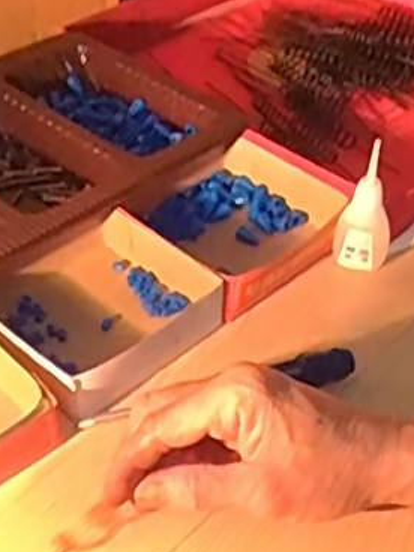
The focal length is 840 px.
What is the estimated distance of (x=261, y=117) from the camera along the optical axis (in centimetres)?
67.2

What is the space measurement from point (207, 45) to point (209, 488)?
1.599ft

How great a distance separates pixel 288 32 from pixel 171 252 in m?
0.322

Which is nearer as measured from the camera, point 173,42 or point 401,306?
point 401,306

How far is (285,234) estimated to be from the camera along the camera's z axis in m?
0.572

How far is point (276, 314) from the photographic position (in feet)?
1.713

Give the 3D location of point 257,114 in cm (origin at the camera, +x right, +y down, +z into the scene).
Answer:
(4.0, -12.7, 67.7)

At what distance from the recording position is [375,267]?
0.548 metres

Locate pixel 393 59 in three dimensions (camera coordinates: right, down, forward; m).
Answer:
(0.153, -0.177, 0.697)

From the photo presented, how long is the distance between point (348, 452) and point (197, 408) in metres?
0.073

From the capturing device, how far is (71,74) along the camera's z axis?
2.188 feet

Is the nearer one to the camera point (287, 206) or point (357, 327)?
point (357, 327)

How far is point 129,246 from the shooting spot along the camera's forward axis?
21.54 inches

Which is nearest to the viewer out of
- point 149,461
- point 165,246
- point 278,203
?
point 149,461

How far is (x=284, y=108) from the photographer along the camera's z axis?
2.200ft

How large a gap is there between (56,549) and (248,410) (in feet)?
0.386

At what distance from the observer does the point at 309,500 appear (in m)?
0.378

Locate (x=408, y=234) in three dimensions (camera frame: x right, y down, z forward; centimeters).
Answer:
(14.1, -2.9, 58.4)

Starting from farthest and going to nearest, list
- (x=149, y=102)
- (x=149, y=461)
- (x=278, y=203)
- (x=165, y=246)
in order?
(x=149, y=102), (x=278, y=203), (x=165, y=246), (x=149, y=461)

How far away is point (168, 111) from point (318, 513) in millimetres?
349

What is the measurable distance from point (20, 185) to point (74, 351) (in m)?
0.165

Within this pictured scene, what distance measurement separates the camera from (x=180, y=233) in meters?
0.575

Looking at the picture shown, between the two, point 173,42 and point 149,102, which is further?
point 173,42
